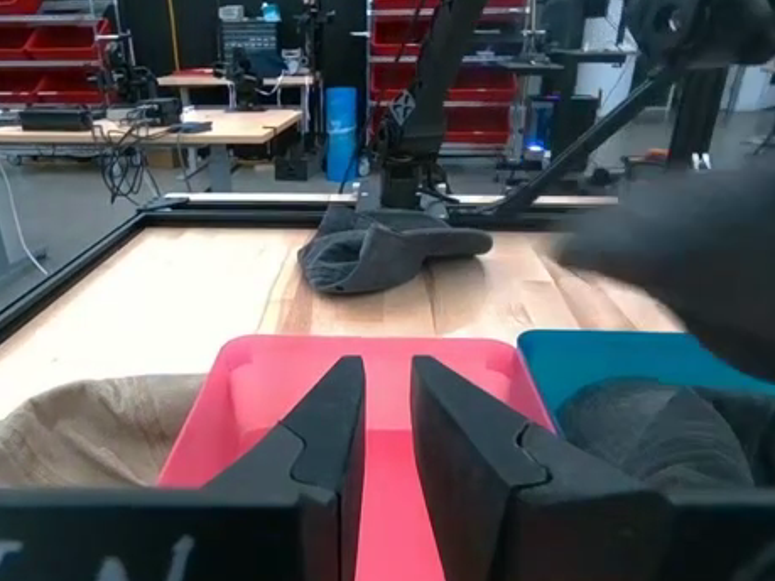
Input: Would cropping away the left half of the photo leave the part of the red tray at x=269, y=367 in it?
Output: no
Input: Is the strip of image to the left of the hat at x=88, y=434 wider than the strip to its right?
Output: no
